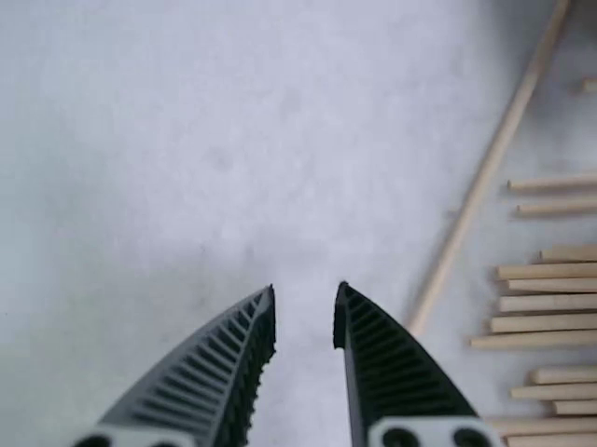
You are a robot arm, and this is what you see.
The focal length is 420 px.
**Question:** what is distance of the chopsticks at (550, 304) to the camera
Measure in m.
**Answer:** About 0.158 metres

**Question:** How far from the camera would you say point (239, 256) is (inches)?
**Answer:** About 7.3 inches

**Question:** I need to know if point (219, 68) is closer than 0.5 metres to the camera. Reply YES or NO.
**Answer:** YES

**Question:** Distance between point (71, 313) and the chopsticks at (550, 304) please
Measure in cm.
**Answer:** About 20.0 centimetres

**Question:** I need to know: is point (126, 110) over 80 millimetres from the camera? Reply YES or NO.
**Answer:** YES

